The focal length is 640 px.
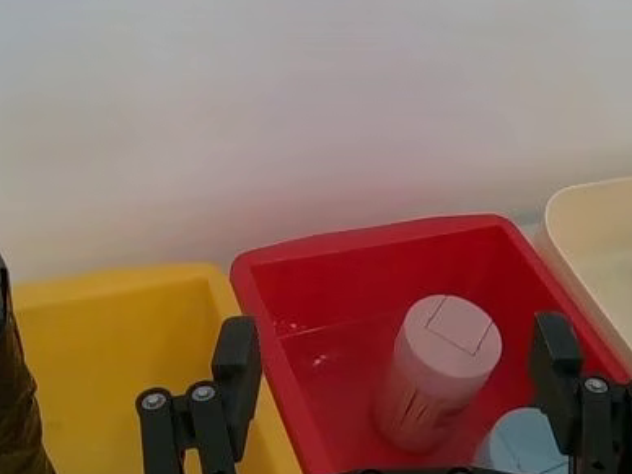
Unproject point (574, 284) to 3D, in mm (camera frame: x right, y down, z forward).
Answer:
(160, 29, 382)

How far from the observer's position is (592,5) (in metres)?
0.41

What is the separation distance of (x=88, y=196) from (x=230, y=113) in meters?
0.09

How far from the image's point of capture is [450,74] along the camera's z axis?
15.77 inches

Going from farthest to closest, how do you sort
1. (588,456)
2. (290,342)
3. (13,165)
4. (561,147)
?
(561,147) → (290,342) → (13,165) → (588,456)

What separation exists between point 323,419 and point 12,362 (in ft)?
0.69

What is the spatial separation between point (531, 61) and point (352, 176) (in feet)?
0.47

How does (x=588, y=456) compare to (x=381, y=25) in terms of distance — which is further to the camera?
(x=381, y=25)

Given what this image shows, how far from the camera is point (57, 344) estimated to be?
1.079ft

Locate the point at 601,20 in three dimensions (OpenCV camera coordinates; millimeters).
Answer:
(196, -149, 427)

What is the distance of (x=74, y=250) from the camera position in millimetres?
362

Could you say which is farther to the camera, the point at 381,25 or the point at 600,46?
the point at 600,46

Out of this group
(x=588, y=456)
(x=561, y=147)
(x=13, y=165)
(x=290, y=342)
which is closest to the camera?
(x=588, y=456)

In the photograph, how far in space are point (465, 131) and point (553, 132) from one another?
89 millimetres

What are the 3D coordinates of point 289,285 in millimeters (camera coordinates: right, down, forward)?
(-15, 29, 383)

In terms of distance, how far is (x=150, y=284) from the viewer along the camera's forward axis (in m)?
0.34

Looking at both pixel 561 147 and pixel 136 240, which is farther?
pixel 561 147

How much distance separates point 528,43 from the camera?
41.2 cm

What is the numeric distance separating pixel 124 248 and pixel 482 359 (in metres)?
0.21

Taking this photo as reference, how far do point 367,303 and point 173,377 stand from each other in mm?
131

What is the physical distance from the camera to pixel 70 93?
1.016 feet

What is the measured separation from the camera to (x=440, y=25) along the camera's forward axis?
374mm

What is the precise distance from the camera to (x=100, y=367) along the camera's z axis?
34.2cm
